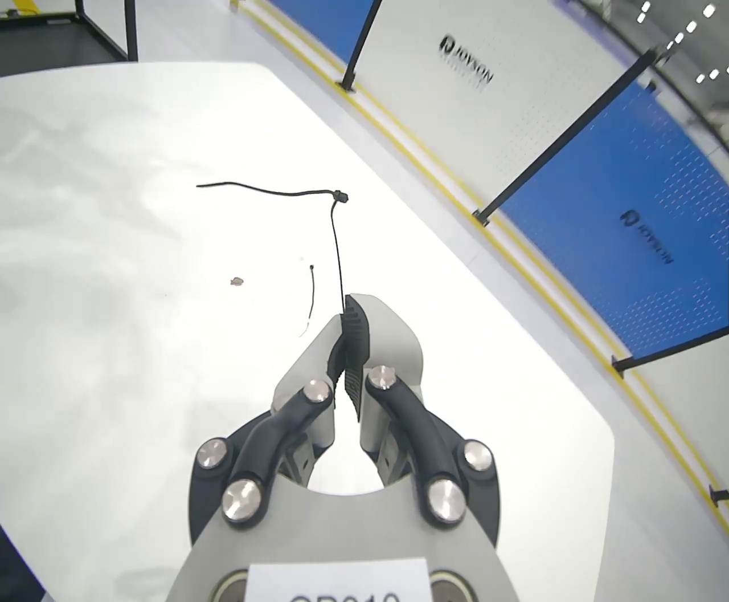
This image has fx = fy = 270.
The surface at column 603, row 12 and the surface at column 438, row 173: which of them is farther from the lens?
surface at column 438, row 173

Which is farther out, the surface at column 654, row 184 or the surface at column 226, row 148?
surface at column 654, row 184

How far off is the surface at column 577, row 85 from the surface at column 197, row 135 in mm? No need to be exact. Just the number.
1687

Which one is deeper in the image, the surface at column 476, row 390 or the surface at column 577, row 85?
surface at column 577, row 85

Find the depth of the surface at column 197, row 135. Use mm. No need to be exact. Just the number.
371

